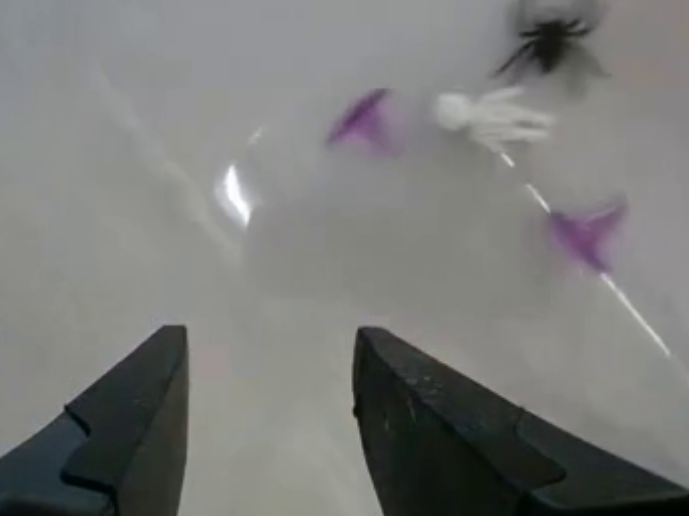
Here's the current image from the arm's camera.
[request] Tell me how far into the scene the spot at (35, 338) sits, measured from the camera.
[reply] 23.5 centimeters
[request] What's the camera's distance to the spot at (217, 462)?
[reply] 23.8 centimeters
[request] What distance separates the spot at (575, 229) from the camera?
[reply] 22.1 centimeters
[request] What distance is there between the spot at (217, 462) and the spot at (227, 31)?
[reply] 15.5 centimeters
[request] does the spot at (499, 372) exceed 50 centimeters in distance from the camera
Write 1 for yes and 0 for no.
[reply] 0
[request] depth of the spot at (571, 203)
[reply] 22.0 centimeters
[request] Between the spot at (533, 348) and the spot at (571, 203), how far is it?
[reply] 4.8 centimeters
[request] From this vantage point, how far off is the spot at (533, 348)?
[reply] 22.7 centimeters
